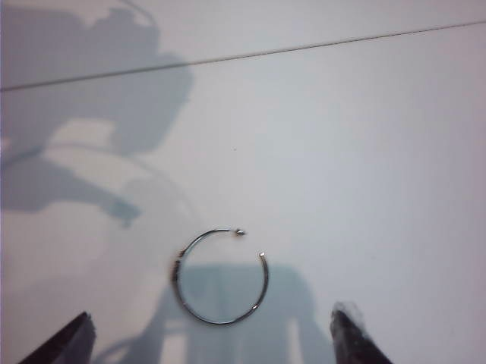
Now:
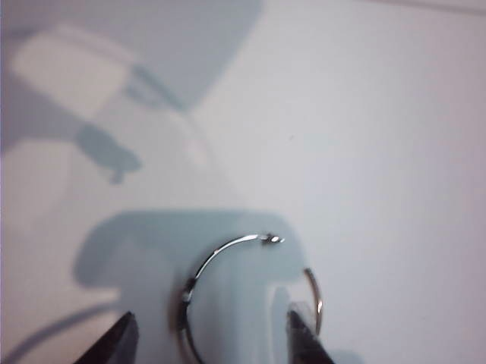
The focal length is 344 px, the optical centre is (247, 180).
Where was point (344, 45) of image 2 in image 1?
[259, 85]
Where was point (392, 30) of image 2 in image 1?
[289, 67]
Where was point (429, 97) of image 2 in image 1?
[322, 103]
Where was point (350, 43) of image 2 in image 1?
[263, 83]
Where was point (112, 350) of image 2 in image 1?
on the gripper
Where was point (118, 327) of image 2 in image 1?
on the gripper
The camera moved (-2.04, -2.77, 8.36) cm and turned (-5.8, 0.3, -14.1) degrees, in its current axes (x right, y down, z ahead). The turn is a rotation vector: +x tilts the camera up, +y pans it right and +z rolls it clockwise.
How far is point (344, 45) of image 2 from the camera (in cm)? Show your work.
Match in image 1: (259, 85)
Lens distortion: small
With the camera's turn undone = (259, 85) rotated by (5.8, -0.3, 14.1) degrees = (285, 53)
Disparity in x = 285 - 344 = -59 px
Pixels from centre = 285 - 247 = 38 px
Depth = (focal length · move right - pixels from centre · move ahead) / disparity = (344 · (-2.04) - 38 · 8.36) / (-59) = (-701.76 - 317.68) / (-59) = -1019.44 / (-59) = 17.3 cm
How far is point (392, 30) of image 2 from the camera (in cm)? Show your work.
Match in image 1: (289, 67)
Lens distortion: small
With the camera's turn undone = (289, 67) rotated by (5.8, -0.3, 14.1) degrees = (320, 42)
Disparity in x = 320 - 392 = -72 px
Pixels from centre = 320 - 247 = 73 px
Depth = (focal length · move right - pixels from centre · move ahead) / disparity = (344 · (-2.04) - 73 · 8.36) / (-72) = (-701.76 - 610.28) / (-72) = -1312.04 / (-72) = 18.2 cm
